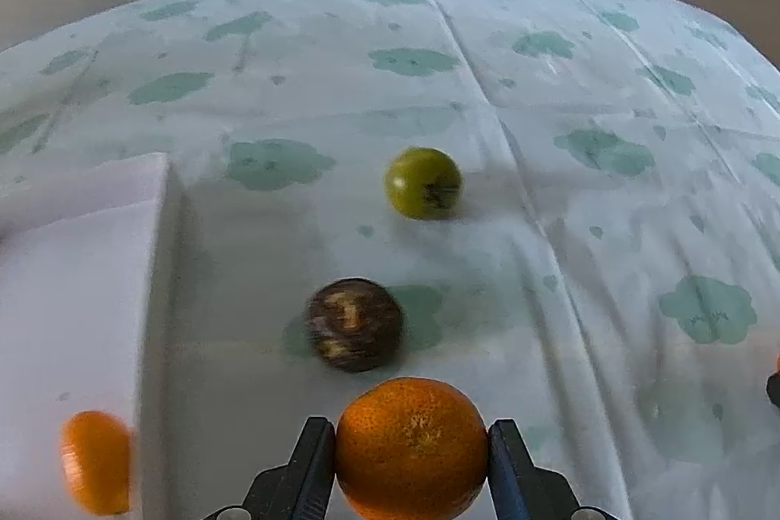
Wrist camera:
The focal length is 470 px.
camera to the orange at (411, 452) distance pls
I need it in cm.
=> Approximately 10.6 centimetres.
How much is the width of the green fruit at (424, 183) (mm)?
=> 37 millimetres wide.
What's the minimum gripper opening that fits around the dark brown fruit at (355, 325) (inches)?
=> Close to 1.5 inches.
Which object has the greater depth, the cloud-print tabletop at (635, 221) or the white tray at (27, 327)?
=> I'd go with the cloud-print tabletop.
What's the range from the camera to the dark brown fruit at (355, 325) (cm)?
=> The depth is 17.8 centimetres.
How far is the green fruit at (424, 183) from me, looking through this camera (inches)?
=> That's 8.3 inches.
